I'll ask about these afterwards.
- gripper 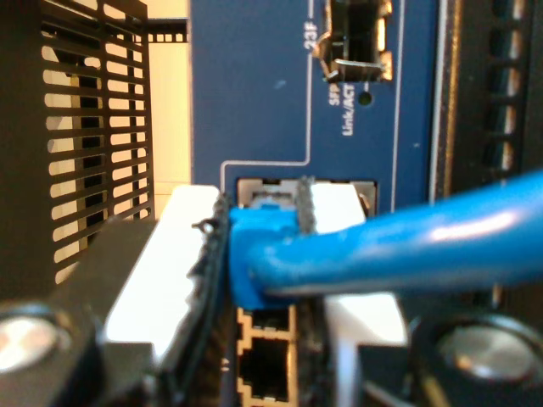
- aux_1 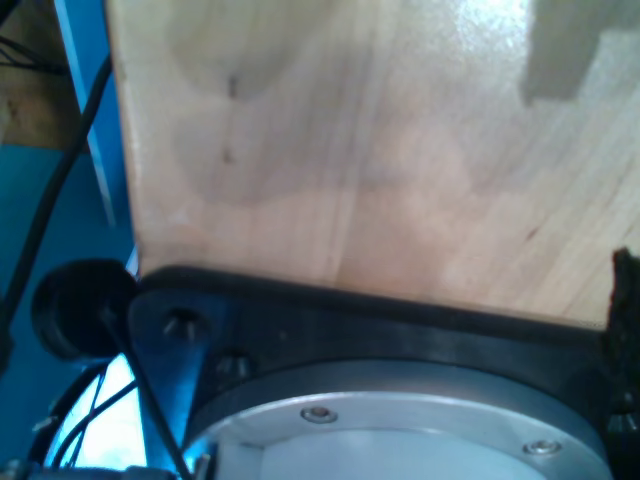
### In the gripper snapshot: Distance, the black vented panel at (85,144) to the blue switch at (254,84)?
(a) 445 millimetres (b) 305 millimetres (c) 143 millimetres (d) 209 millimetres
b

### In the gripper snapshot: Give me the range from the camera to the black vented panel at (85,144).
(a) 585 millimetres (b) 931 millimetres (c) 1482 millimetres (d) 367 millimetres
d

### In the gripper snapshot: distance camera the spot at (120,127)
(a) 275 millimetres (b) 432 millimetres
b

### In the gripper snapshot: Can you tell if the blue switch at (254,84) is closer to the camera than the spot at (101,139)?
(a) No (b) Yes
b

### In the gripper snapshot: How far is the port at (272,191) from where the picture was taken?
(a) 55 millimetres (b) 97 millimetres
b

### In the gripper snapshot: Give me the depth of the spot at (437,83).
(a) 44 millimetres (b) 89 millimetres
b

